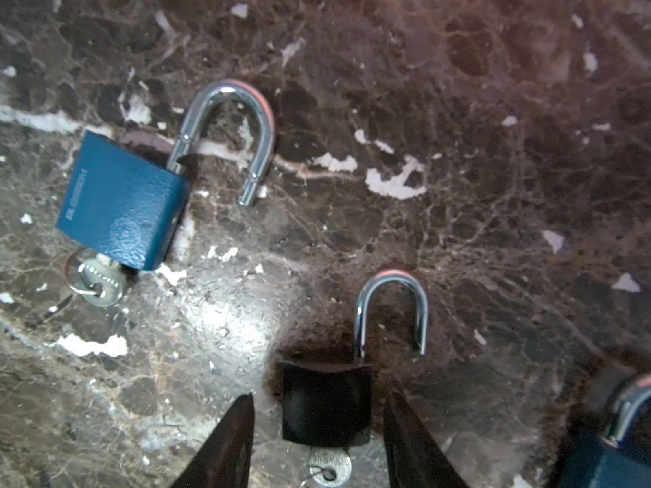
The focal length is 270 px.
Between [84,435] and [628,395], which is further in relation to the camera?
[84,435]

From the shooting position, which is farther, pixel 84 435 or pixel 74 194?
pixel 84 435

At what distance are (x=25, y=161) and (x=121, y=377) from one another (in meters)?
0.091

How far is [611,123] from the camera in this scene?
94 millimetres

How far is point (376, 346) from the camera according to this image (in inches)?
4.04

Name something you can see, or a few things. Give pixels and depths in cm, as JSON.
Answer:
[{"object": "black padlock", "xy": [326, 418], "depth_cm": 9.1}, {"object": "blue padlock", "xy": [121, 202], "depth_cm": 9.2}, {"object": "key", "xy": [328, 467], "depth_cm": 10.1}]

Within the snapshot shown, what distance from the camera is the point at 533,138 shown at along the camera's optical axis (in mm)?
96

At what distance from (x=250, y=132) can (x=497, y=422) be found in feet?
0.446

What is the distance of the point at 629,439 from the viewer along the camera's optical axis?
0.323ft

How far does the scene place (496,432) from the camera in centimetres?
10.2

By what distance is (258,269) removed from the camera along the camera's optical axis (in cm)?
10.4

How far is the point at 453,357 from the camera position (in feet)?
0.332

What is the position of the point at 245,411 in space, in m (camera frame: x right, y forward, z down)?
(-0.025, 0.082, 0.049)

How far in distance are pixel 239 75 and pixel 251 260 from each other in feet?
0.207

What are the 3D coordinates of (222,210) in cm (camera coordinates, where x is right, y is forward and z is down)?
(-3.9, 10.3, -1.2)

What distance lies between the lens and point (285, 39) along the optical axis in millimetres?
98

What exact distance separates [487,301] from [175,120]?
0.130 meters
